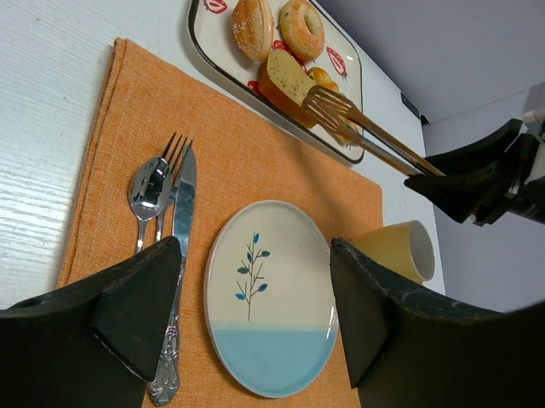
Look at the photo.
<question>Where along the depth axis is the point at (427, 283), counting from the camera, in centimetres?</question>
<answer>69.6</answer>
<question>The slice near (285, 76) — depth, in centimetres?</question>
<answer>44.4</answer>
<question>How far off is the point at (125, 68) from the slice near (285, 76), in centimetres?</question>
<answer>22.1</answer>
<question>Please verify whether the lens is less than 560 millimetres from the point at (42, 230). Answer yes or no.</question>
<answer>Yes.</answer>
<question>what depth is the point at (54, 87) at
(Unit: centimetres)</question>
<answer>26.5</answer>
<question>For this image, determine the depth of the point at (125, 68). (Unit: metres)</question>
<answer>0.288</answer>
